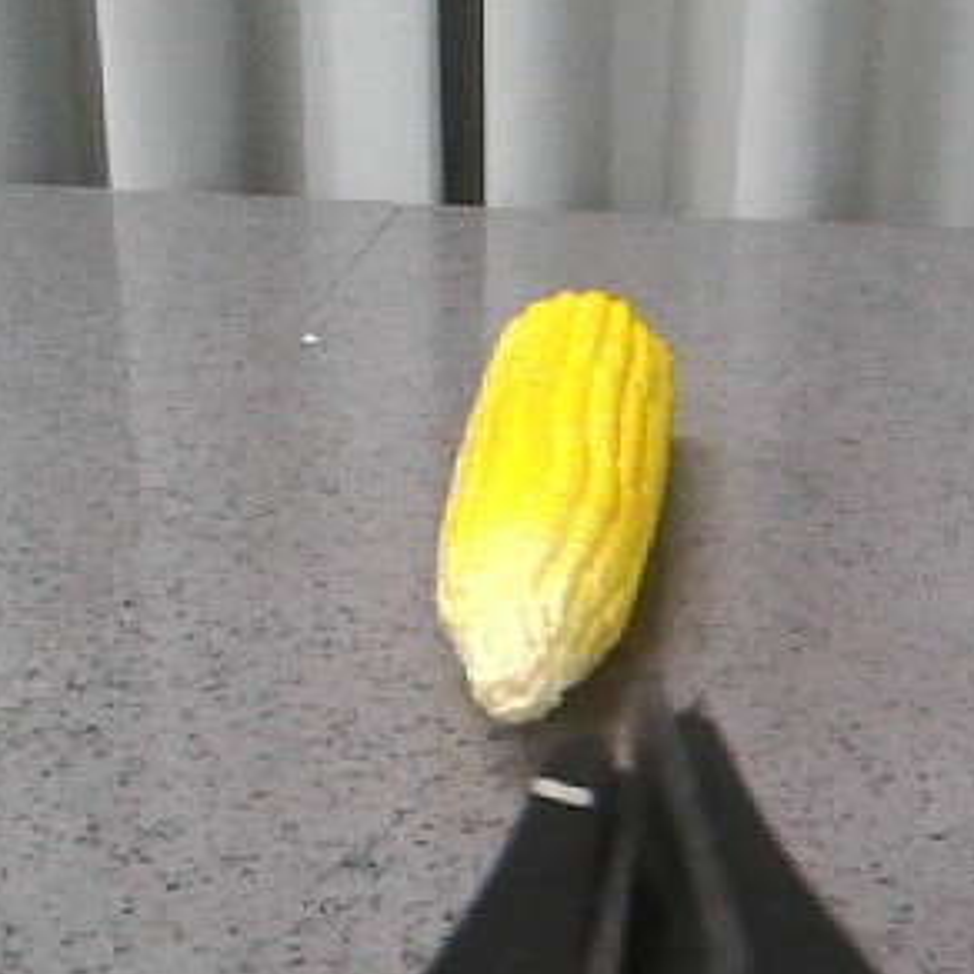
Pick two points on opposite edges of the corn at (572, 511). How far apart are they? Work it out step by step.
Real span ≈ 4.4 cm
Edges: (455, 485), (653, 530)
Span in the image = √((653 − 455)² + (530 − 485)²) = 203 px
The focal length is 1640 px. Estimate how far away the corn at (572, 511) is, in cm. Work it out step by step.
Distance from the camera = focal length × real span ÷ span in the image = 1640 × 4.4 ÷ 203 = 35.5 cm
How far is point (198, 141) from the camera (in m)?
0.767
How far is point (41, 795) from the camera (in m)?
0.304
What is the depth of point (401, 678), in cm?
34.7
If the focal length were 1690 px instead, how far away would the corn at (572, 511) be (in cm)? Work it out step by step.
Distance from the camera = focal length × real span ÷ span in the image = 1690 × 4.4 ÷ 203 = 36.6 cm
